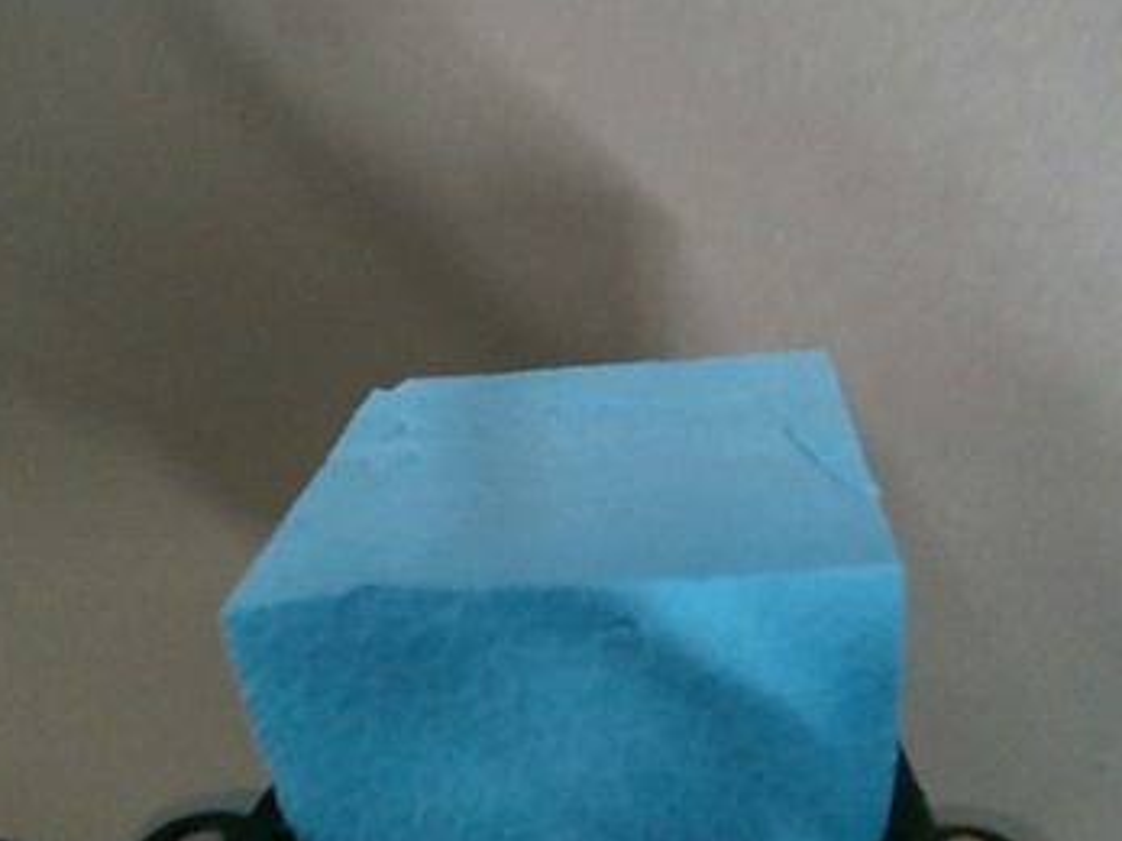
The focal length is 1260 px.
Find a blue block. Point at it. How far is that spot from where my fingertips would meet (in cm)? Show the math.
Where the fingertips would meet: pixel (617, 788), depth ≈ 16.4 cm
Blue block: pixel (567, 632), depth ≈ 11.0 cm
Ahead = object depth − fingertip depth = 11.0 − 16.4 = -5.4 cm
Right of the fingertips ≈ -0.1 cm
Down from the fingertips ≈ -3.4 cm
Straight-line distance = √(ahead² + right² + down²) = √((-5.4)² + (-0.1)² + (-3.4)²) = 6.4 cm
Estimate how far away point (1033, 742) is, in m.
0.247
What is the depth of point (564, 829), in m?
0.114
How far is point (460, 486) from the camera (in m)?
0.132
